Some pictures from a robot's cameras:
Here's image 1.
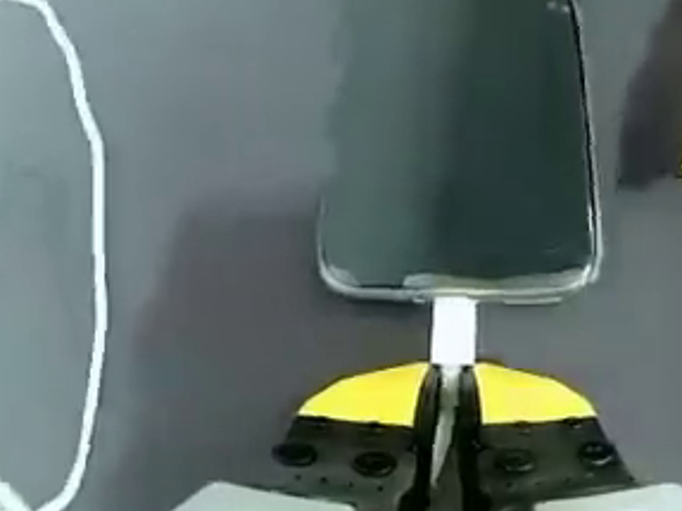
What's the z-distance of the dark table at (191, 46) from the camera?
19.2 centimetres

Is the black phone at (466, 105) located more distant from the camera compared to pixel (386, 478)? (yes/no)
Yes

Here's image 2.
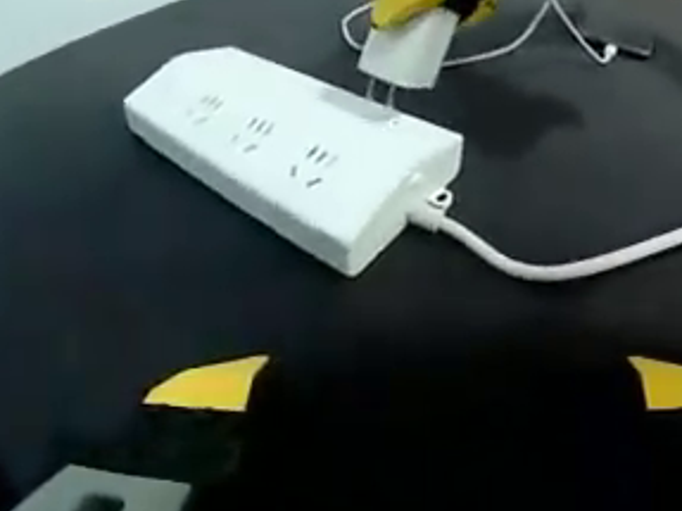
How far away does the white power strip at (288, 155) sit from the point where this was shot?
24.3 centimetres

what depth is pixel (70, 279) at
23.6 centimetres

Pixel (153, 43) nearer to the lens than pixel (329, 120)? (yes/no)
No

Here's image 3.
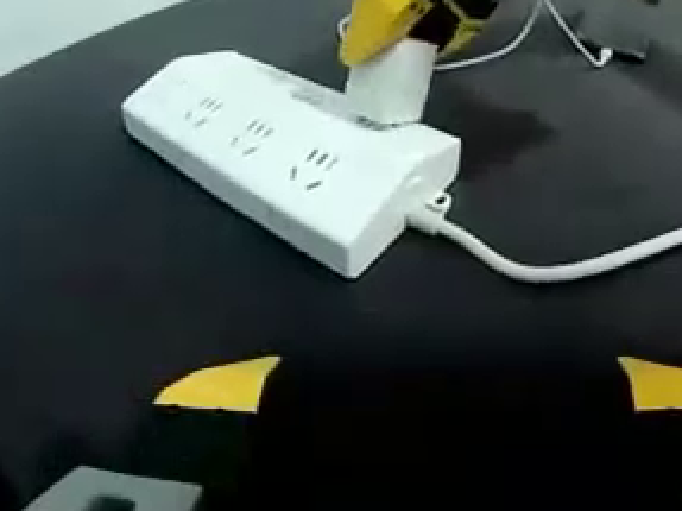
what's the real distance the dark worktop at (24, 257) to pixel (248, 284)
13.9 centimetres

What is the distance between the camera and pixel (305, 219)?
22.6 centimetres

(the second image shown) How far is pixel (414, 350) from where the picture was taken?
20.3 centimetres

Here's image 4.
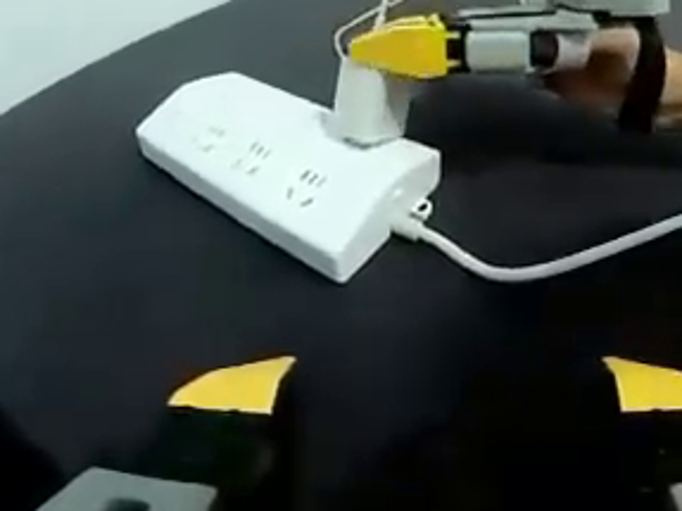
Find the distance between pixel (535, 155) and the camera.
32.1 centimetres

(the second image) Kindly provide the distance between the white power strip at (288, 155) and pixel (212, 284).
7.3 centimetres

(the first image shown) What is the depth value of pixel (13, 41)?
26.5 centimetres

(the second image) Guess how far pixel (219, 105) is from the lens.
27.8 centimetres

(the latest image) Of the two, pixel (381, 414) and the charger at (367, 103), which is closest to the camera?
Pixel (381, 414)

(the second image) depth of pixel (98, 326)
21.6 centimetres

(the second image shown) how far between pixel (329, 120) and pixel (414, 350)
12.9 centimetres

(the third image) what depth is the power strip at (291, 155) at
24.7 centimetres

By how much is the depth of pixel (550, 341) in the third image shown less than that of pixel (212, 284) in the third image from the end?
3.2 centimetres

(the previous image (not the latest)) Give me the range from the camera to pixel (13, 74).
41.8 centimetres

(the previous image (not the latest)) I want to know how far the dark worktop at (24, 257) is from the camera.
24.8 centimetres

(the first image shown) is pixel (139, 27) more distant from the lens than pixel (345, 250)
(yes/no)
Yes

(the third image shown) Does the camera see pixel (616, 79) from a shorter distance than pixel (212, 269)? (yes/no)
No

